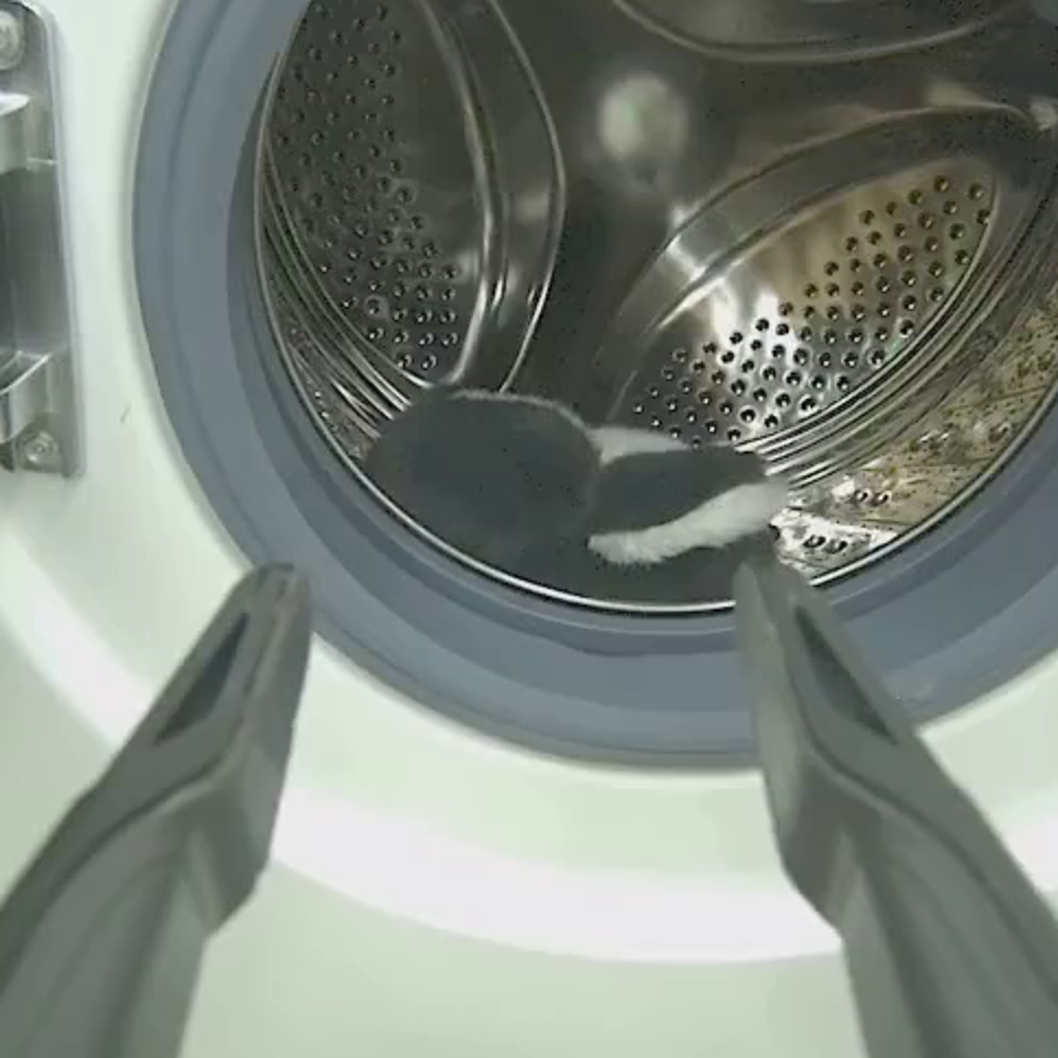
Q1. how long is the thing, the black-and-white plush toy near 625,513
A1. Roughly 18.0 centimetres.

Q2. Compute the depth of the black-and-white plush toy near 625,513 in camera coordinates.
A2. Roughly 48.3 centimetres.

